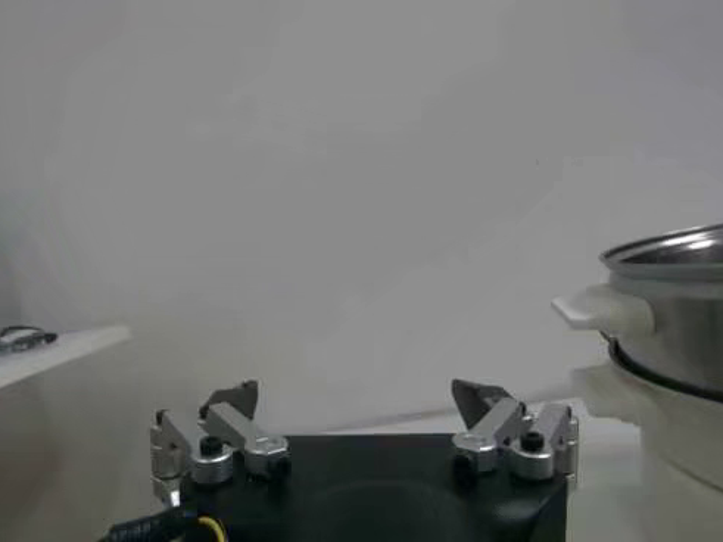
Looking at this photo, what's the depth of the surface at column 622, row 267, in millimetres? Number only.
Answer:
314
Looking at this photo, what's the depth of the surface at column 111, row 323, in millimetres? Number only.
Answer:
735
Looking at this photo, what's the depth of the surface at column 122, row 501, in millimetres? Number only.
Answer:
757
